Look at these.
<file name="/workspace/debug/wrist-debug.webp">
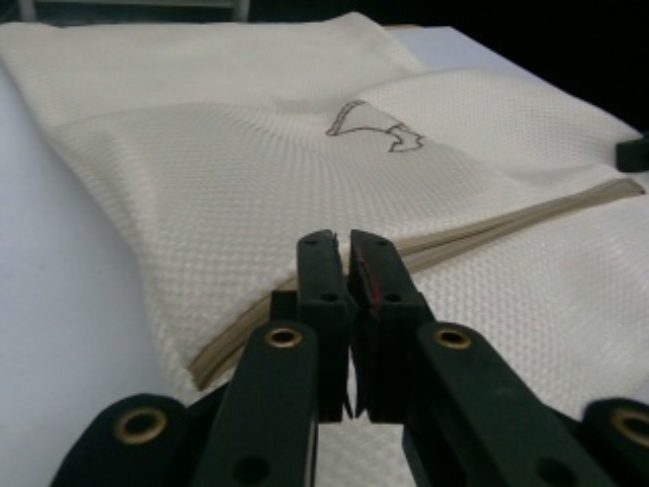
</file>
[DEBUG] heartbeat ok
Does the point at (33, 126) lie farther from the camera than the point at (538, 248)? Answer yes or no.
yes

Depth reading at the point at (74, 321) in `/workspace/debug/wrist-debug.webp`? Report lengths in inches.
~7.7in

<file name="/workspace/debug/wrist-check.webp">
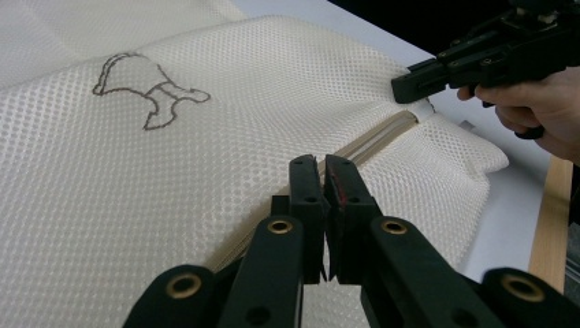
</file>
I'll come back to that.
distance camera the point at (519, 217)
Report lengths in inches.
~10.5in

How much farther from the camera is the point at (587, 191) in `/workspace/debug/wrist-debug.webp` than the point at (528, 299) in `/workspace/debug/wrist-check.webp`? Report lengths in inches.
9.4in

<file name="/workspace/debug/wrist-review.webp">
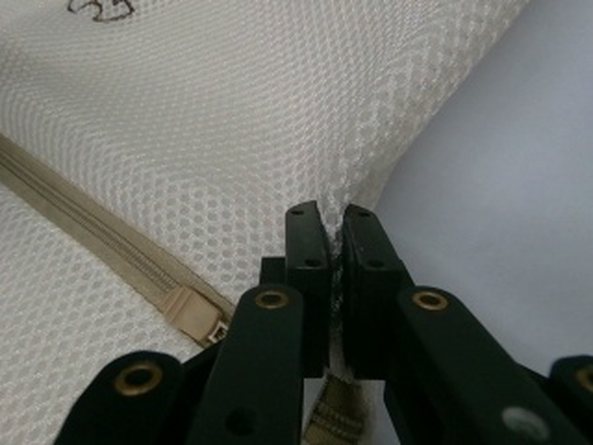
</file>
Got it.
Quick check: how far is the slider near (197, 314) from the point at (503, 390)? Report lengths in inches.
~2.8in

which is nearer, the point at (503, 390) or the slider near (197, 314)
the point at (503, 390)

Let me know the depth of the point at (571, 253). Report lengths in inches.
~4.4in

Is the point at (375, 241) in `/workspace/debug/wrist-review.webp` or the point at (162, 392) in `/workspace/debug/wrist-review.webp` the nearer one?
the point at (162, 392) in `/workspace/debug/wrist-review.webp`

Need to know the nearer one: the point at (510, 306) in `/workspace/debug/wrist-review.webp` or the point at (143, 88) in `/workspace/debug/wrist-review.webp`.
the point at (510, 306) in `/workspace/debug/wrist-review.webp`

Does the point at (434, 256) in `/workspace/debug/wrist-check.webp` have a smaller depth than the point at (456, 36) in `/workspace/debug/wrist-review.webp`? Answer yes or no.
yes

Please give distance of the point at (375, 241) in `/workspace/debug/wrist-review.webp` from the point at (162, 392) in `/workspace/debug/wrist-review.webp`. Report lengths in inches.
~2.0in

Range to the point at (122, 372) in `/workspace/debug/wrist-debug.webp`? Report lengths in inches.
~7.4in

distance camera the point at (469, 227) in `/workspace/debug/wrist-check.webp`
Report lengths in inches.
~7.7in

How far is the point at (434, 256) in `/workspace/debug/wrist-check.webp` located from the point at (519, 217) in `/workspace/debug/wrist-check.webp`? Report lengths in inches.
~10.7in

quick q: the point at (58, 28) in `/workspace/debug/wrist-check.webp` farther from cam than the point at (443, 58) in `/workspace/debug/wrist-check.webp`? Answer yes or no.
yes

